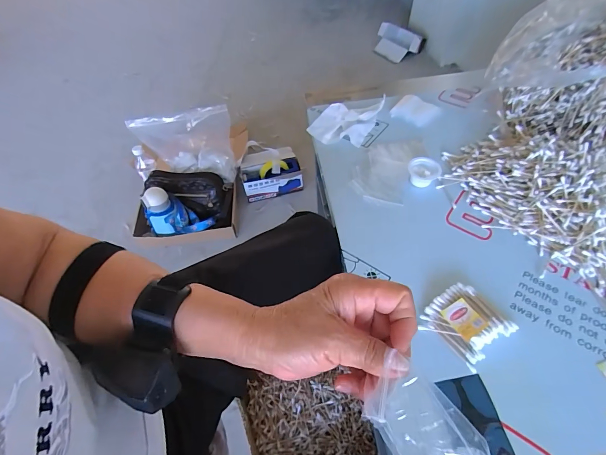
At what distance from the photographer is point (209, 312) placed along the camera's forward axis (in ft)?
0.78

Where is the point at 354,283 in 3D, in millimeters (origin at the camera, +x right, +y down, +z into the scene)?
(37, 40, 227)

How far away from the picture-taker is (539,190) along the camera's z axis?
1.561ft

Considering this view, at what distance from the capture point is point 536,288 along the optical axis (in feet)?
1.44

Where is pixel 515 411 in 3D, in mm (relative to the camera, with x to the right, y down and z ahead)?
(237, 204, 356)

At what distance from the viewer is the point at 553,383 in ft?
1.22

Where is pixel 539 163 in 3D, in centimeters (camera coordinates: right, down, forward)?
(36.3, -9.9, 49.0)

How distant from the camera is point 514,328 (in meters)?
0.40

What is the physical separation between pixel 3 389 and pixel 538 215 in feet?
1.96

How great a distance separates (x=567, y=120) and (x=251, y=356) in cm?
65.2

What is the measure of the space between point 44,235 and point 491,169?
0.61 m

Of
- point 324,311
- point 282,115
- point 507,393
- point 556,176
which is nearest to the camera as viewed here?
point 324,311

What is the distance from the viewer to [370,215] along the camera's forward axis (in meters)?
0.55

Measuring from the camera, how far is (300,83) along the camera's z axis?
1826mm

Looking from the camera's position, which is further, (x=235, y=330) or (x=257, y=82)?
(x=257, y=82)

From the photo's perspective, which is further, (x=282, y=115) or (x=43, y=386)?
(x=282, y=115)

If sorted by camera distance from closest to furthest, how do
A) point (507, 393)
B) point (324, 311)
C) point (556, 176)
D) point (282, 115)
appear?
point (324, 311) → point (507, 393) → point (556, 176) → point (282, 115)

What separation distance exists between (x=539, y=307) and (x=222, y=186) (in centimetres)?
87.2

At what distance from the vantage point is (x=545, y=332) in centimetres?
40.5

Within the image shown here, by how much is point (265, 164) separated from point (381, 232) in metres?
0.67

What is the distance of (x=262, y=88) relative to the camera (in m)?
1.88

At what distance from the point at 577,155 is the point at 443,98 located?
309mm

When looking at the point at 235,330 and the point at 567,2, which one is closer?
the point at 235,330
